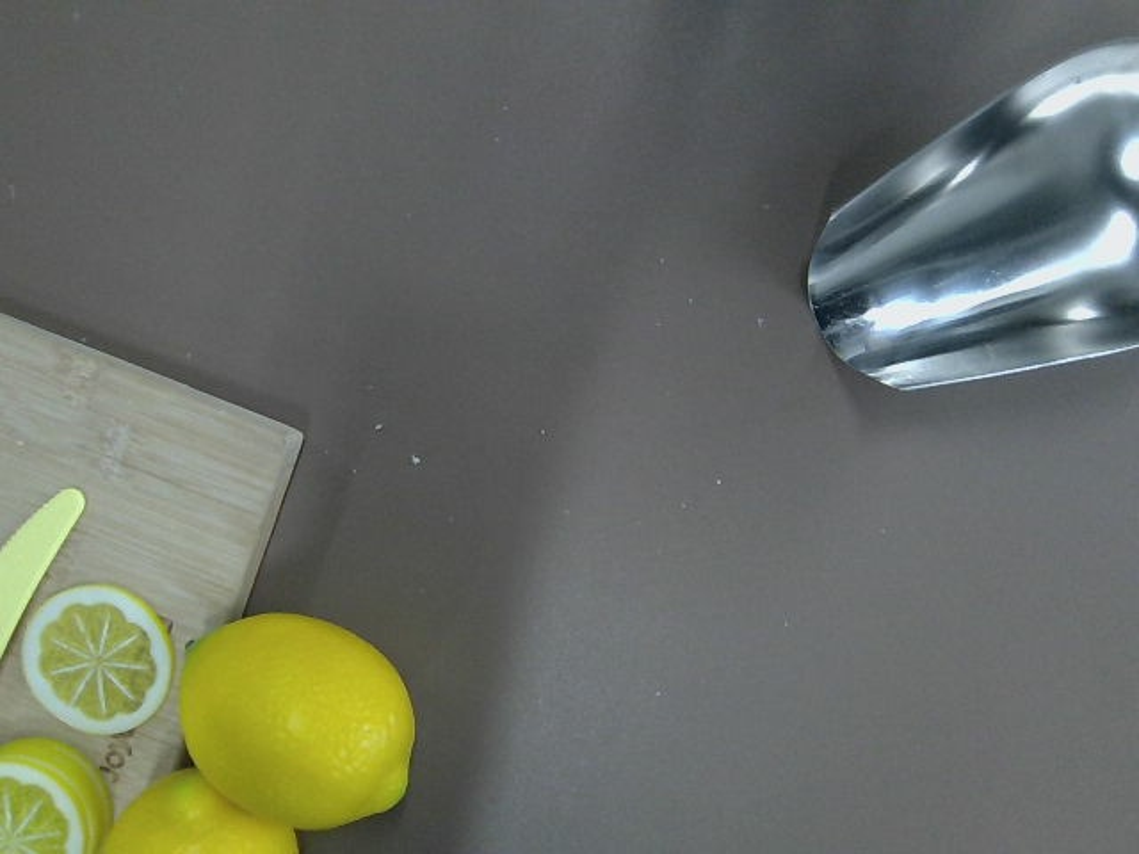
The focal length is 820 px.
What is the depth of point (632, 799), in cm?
32.5
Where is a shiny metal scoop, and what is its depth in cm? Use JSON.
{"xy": [986, 258], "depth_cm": 29.1}
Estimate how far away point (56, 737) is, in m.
0.318
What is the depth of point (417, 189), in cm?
31.7
